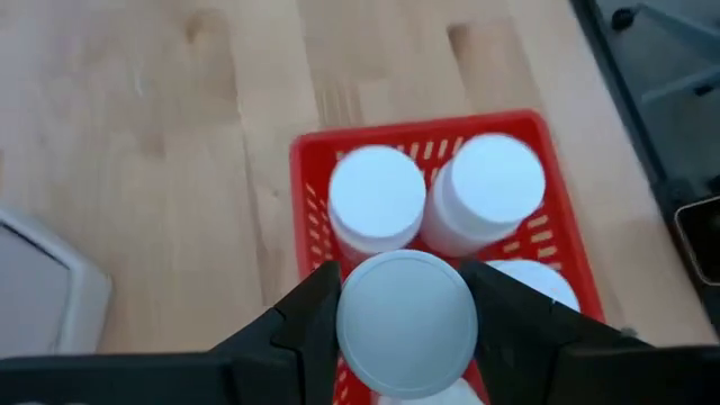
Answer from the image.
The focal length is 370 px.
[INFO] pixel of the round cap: x=347, y=329
